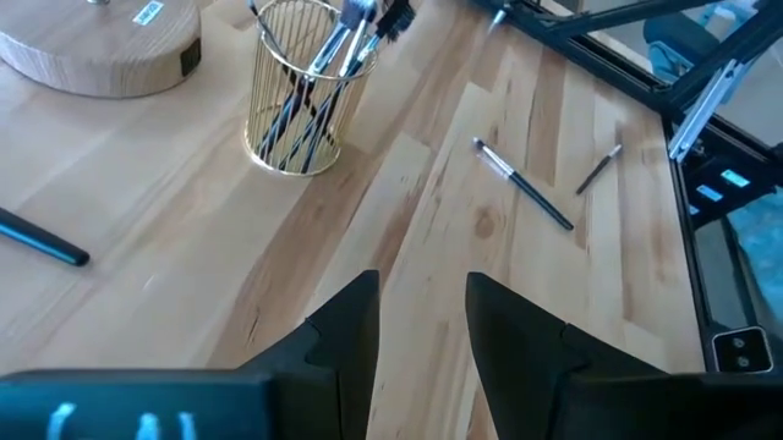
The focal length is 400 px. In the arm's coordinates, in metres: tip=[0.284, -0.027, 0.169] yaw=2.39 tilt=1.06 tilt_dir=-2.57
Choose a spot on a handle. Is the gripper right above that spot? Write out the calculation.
Handle: at (17, 227)
Where the gripper would land: (300, 420)
Offset right in the image ≈ -0.177 m
Offset up in the image ≈ 0.085 m
Image right, in the arm's axes = (cos(yaw), sin(yaw)) = (cos(2.39), sin(2.39)) = (-0.731, 0.683)
Image up, in the arm's axes = (-sin(yaw), cos(yaw)) = (-0.683, -0.731)
Move = offset right · image right + offset up · image up = -0.177 · (-0.731, 0.683) + 0.085 · (-0.683, -0.731) = (0.071, -0.183) m
Goal = tip + move = (0.284, -0.027) + (0.071, -0.183) = (0.355, -0.210) m
Length of the move = √(0.071² + (-0.183)²) = 0.196 m
Lined up (within 0.02 m)? 0.196 ≥ 0.02, so no
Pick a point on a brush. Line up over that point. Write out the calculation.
Brush: at (395, 22)
Where the gripper would land: (300, 420)
Offset right in the image ≈ 0.004 m
Offset up in the image ≈ 0.228 m
Image right, in the arm's axes = (cos(yaw), sin(yaw)) = (cos(2.39), sin(2.39)) = (-0.731, 0.683)
Image up, in the arm's axes = (-sin(yaw), cos(yaw)) = (-0.683, -0.731)
Move = offset right · image right + offset up · image up = 0.004 · (-0.731, 0.683) + 0.228 · (-0.683, -0.731) = (-0.159, -0.164) m
Goal = tip + move = (0.284, -0.027) + (-0.159, -0.164) = (0.125, -0.191) m
Length of the move = √((-0.159)² + (-0.164)²) = 0.228 m
Lined up already (within 0.02 m)? 0.228 ≥ 0.02, so no
